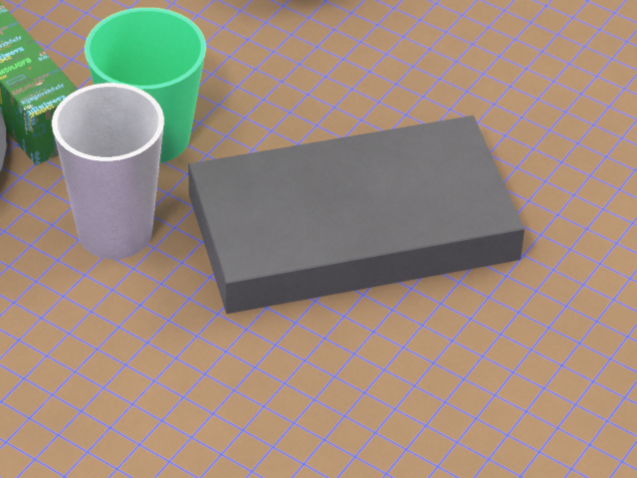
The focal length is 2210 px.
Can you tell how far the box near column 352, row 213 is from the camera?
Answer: 141 cm
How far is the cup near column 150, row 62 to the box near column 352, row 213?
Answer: 19 cm
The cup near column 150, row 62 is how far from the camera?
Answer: 149 cm
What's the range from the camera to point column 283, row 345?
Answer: 138 cm
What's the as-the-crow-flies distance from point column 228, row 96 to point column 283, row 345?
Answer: 23 cm
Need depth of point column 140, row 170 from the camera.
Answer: 136 cm
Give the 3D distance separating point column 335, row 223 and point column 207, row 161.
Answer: 10 cm
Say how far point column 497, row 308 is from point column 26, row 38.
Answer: 37 cm
